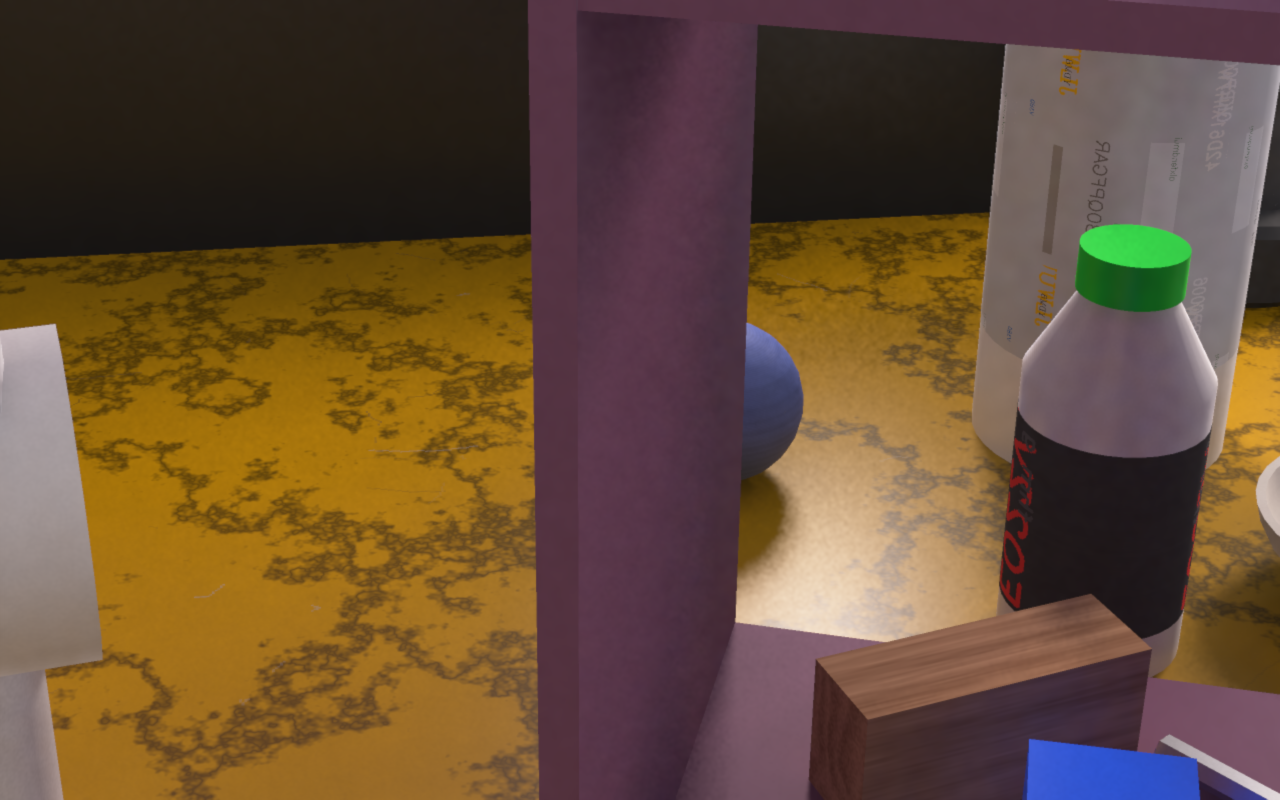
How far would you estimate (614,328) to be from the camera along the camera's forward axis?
41.4 centimetres

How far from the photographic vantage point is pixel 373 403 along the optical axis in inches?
30.24

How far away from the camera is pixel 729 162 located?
1.727 feet

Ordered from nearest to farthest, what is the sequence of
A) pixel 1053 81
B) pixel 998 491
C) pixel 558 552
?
pixel 558 552
pixel 1053 81
pixel 998 491

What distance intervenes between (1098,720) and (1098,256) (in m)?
0.12

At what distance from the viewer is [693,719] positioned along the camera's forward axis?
1.871 feet

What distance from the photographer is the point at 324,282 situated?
861mm

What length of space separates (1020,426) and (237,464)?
275 millimetres

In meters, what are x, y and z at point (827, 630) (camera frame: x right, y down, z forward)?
(0.056, 0.069, 0.641)

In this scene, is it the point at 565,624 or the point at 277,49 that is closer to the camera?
the point at 565,624

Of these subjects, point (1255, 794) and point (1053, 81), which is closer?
point (1255, 794)

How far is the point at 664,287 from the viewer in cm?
46.1

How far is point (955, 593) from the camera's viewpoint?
660 millimetres

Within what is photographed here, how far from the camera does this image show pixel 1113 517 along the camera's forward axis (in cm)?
59.1

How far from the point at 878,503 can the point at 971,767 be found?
0.575 feet

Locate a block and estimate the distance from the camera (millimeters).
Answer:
[974, 703], 534 millimeters

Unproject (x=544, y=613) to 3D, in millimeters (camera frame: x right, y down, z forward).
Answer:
(-18, 41, 413)

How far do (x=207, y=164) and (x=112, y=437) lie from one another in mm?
210
